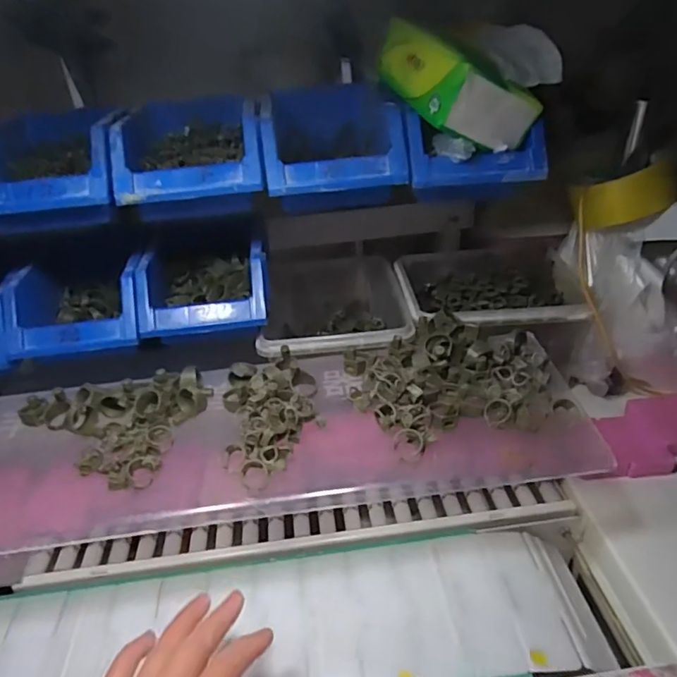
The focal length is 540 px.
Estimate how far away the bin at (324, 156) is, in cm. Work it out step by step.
Edge pixels: (262, 149), (407, 149)
Physical size ≈ 14.2 cm
Apparent size = 407 - 262 = 145 px
Depth = focal length × physical size / apparent size = 540 × 14.2 / 145 = 52.9 cm
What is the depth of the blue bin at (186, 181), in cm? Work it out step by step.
Edge pixels: (110, 160), (261, 161)
Physical size ≈ 13.8 cm
Apparent size = √((261 - 110)² + (161 - 160)²) = 151 px
Depth = focal length × physical size / apparent size = 540 × 13.8 / 151 = 49.4 cm
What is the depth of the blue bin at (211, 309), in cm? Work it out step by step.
Edge pixels: (135, 286), (266, 286)
Physical size ≈ 13.4 cm
Apparent size = 266 - 135 = 131 px
Depth = focal length × physical size / apparent size = 540 × 13.4 / 131 = 55.2 cm
